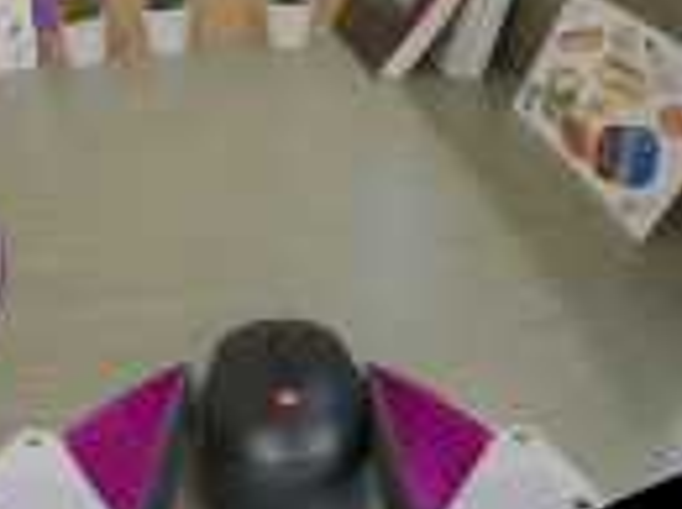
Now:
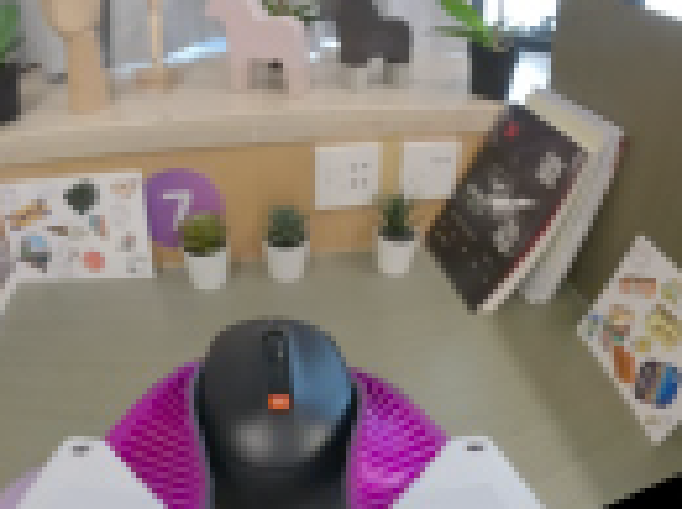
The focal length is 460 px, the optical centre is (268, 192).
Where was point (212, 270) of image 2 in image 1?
[90, 43]
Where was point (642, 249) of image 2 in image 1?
[579, 1]
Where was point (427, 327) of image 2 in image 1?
[313, 85]
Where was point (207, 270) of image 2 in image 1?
[84, 43]
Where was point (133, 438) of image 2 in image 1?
on the gripper
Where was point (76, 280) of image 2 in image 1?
out of view
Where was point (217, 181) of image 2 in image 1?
out of view
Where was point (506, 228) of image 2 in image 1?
out of view
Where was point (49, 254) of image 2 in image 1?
out of view
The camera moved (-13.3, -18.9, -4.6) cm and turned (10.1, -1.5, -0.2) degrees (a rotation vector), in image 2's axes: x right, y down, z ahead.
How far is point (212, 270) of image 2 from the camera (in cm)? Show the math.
In image 1: (90, 43)
Lens distortion: too large to triangulate
Estimated depth: about 57.9 cm
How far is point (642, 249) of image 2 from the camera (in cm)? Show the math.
In image 1: (579, 1)
Lens distortion: too large to triangulate
Estimated depth: about 40.2 cm
